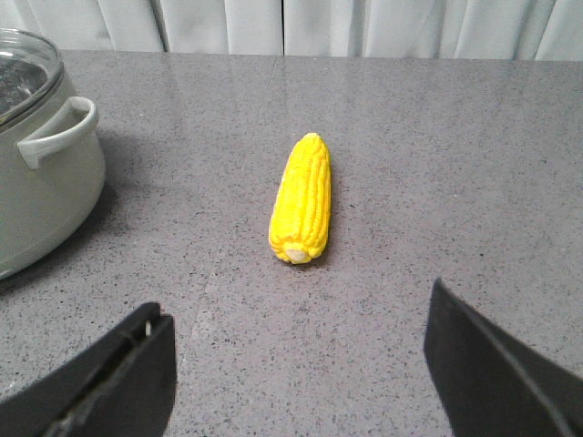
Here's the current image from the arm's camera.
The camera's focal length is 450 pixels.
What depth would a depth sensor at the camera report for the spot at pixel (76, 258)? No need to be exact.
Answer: 41 cm.
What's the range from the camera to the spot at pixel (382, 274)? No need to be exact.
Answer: 39 cm.
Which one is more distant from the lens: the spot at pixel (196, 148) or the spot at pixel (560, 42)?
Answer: The spot at pixel (560, 42).
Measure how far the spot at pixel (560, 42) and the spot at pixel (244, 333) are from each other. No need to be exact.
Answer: 65 cm.
